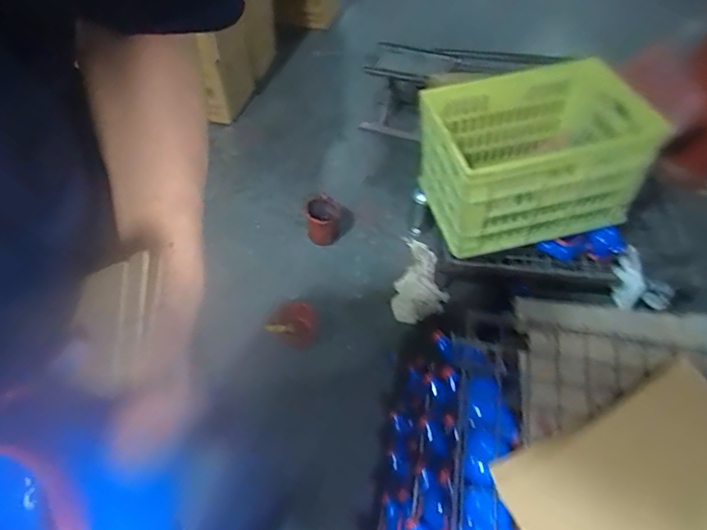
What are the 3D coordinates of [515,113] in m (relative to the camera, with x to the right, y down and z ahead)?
(0.454, -0.424, 1.355)

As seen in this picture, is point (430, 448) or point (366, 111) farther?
point (366, 111)

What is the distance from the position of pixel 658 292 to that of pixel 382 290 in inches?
27.82

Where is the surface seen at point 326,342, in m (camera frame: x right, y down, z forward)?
(-0.072, 0.210, 1.308)

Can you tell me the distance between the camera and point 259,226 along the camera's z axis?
5.295 ft

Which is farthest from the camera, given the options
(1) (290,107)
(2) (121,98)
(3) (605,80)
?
(1) (290,107)

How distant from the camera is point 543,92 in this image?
1.296 metres

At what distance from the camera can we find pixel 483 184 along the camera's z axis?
1073 millimetres

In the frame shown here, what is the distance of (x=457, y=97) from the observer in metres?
1.297

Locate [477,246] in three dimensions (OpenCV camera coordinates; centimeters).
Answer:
(31.0, -4.6, 120.6)

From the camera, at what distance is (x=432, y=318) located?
1315 millimetres

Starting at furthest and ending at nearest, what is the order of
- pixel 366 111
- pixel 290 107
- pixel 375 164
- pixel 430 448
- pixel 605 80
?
pixel 290 107 > pixel 366 111 > pixel 375 164 > pixel 605 80 > pixel 430 448

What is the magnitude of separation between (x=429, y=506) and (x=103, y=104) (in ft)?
2.333

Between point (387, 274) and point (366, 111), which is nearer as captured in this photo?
point (387, 274)

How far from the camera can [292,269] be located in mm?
1468

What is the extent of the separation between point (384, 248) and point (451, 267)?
252 mm

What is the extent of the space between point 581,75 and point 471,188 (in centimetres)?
42.5

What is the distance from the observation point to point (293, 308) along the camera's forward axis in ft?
4.451

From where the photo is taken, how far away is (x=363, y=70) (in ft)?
6.162

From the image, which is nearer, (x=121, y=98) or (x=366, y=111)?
(x=121, y=98)

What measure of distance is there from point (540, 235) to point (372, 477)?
0.714 meters

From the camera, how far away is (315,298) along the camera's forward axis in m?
1.369

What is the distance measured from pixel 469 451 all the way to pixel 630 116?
920 mm
